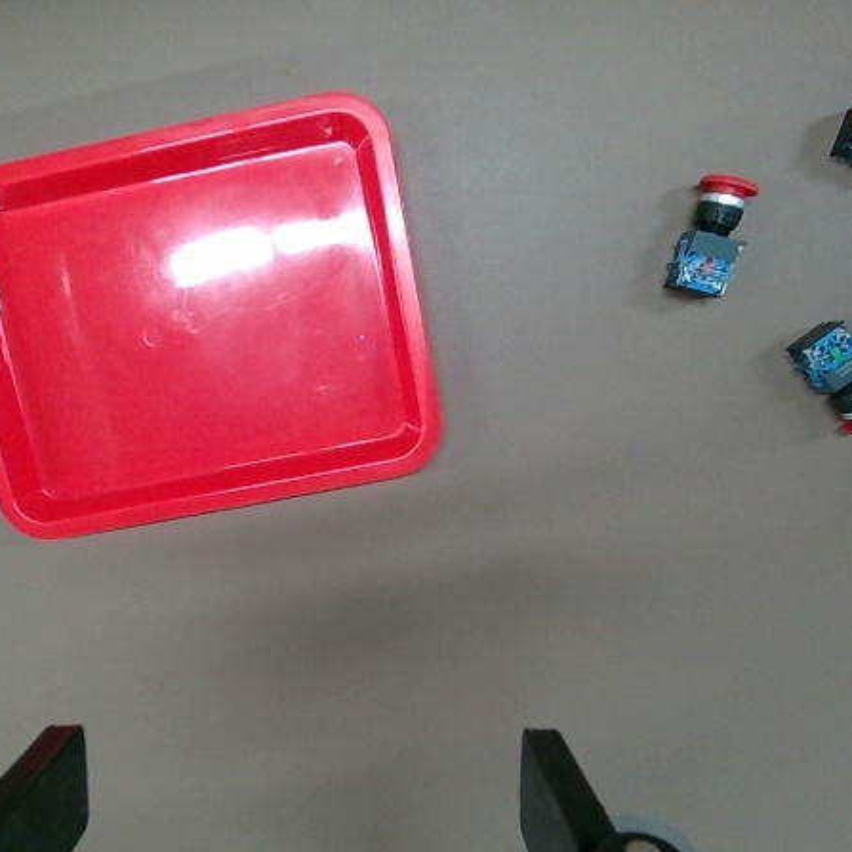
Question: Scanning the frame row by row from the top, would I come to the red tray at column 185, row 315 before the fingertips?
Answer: Yes

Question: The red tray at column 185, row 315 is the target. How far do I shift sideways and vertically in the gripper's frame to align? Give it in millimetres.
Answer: Left 113 mm, up 139 mm

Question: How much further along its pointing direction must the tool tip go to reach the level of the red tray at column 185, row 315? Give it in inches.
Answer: 15.4 in

